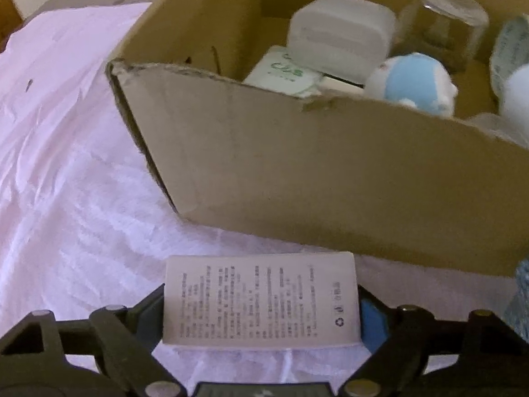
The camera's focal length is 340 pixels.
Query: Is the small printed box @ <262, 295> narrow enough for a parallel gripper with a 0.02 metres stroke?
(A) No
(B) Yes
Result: A
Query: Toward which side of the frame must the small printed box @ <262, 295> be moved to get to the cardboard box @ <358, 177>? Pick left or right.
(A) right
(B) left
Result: A
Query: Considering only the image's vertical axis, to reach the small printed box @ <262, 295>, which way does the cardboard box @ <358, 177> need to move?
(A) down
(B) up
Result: A
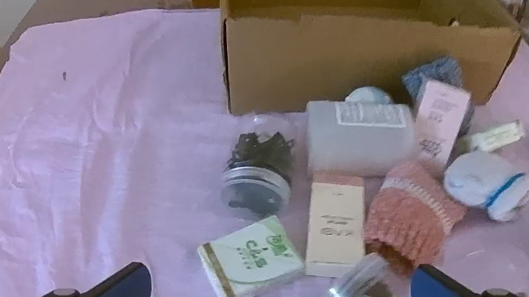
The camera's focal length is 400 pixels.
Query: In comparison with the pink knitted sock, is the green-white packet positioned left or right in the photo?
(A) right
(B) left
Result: B
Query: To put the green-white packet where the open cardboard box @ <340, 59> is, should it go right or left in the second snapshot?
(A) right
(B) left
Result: A
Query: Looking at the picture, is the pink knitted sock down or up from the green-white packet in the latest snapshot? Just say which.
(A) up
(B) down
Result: A
